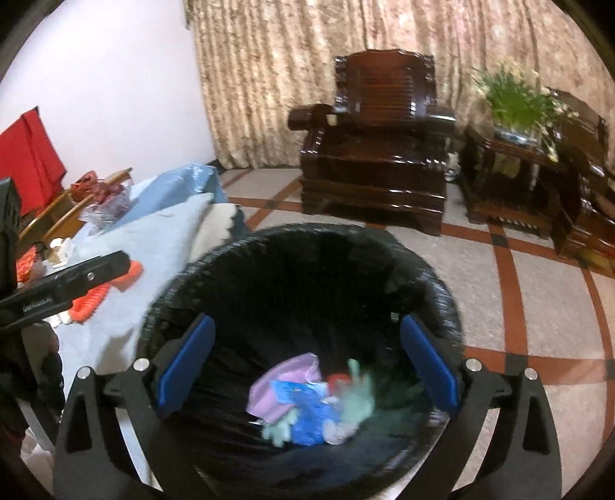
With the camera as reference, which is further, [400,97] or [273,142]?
[273,142]

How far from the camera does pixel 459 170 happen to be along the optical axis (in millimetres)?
1364

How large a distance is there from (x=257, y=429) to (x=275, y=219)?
122.5 centimetres

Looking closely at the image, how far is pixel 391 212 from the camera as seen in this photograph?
1263 millimetres

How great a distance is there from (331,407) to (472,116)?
1746 mm

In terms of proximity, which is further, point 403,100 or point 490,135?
point 403,100

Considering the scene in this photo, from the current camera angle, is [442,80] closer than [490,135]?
No

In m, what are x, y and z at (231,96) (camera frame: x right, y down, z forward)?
(-0.765, -1.537, 1.869)

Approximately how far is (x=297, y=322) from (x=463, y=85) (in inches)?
67.29

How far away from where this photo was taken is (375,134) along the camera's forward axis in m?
1.391

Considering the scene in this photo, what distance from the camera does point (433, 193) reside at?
37.43 inches

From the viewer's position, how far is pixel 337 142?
4.272 ft

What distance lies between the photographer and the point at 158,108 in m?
1.548

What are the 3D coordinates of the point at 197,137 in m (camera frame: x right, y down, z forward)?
(-1.180, -1.217, 2.087)

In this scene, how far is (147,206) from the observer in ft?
2.105

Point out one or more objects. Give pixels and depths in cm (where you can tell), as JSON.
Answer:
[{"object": "green plant", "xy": [515, 100]}, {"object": "floor", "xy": [546, 308]}, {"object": "dark side table", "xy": [507, 181]}, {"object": "beige patterned curtain", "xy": [384, 42]}, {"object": "dark wooden armchair", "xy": [379, 142], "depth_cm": 126.0}, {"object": "red cloth", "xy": [31, 154]}]

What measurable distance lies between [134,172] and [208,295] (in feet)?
6.585

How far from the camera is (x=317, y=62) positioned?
1.413m
